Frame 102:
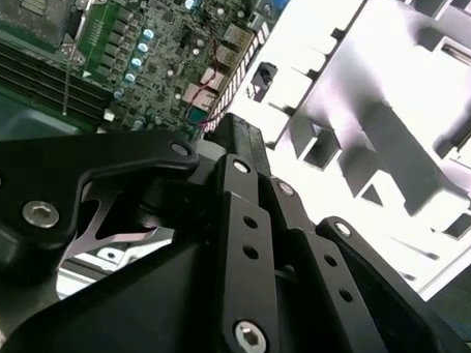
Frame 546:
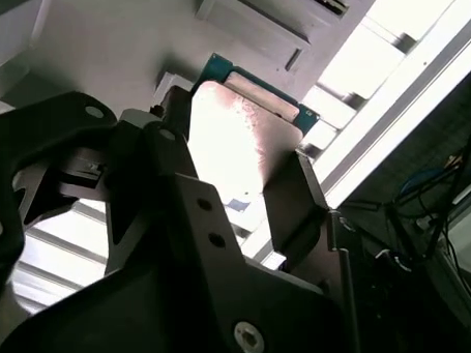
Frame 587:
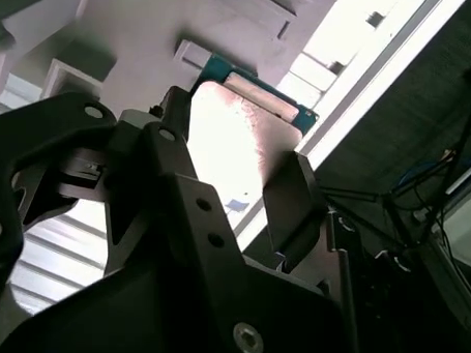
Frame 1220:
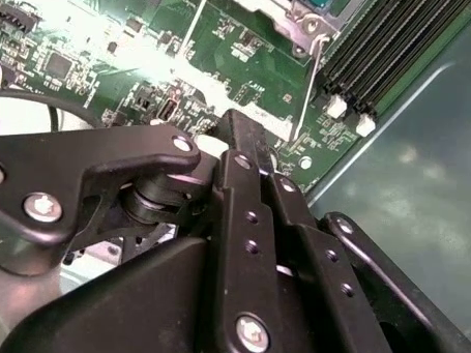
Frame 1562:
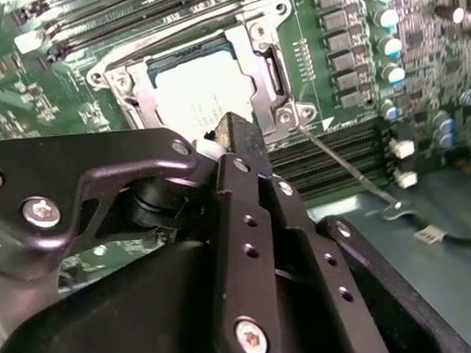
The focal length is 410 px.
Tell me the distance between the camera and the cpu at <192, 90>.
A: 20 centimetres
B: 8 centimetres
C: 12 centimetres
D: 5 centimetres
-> A
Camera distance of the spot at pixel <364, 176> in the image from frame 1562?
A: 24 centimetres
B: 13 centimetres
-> A
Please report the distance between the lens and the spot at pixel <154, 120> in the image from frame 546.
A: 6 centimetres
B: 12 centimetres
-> B
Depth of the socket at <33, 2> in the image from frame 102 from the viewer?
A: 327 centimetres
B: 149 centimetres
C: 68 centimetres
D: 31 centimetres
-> D
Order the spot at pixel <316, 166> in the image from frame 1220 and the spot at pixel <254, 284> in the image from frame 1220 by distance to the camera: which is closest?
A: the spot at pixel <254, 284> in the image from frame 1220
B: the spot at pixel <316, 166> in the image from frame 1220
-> A
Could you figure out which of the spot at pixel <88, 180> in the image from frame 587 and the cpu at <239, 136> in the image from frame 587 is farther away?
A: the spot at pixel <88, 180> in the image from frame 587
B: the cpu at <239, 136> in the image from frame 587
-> B
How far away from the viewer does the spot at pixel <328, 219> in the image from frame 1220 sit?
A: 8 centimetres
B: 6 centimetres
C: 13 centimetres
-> C
